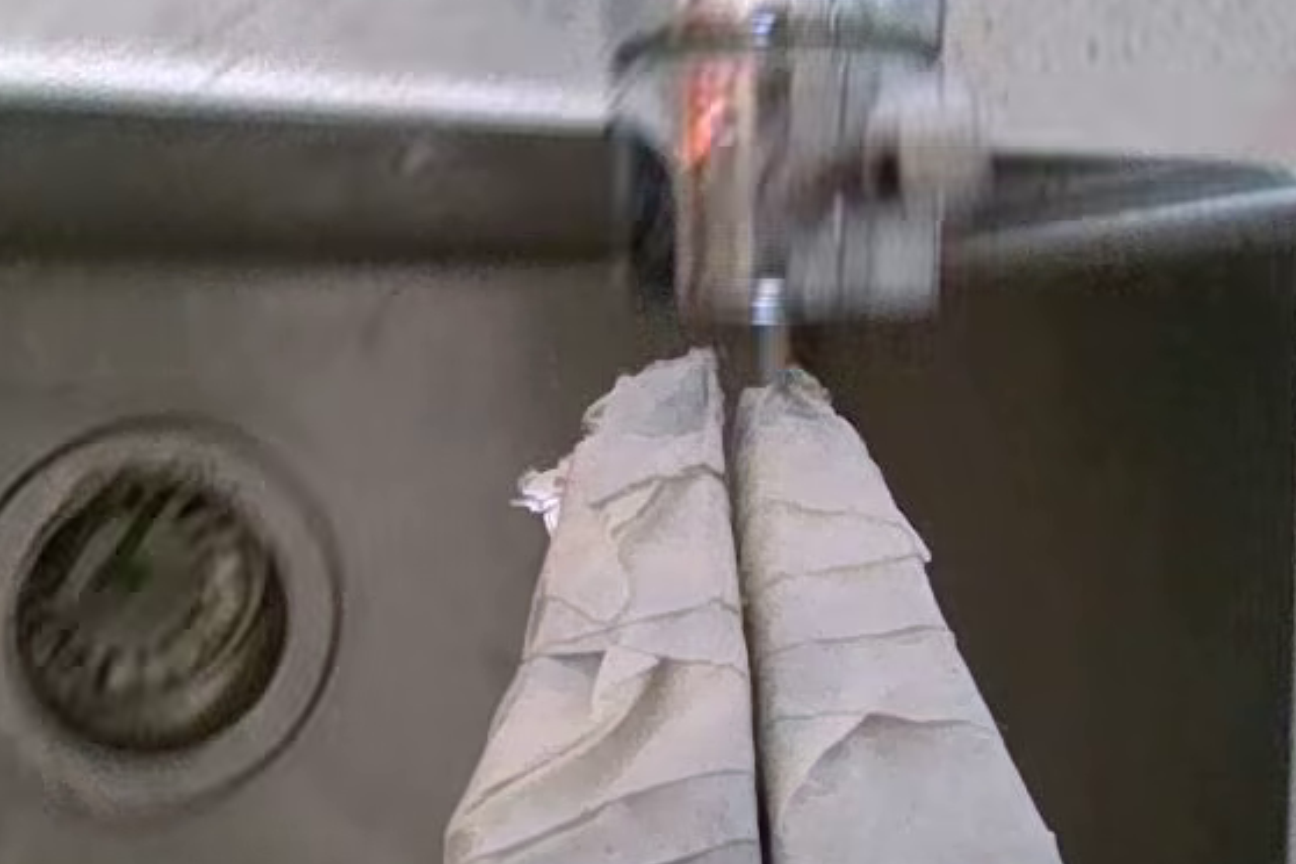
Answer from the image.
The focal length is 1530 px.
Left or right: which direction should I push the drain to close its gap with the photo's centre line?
right

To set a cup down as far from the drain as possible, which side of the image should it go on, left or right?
right

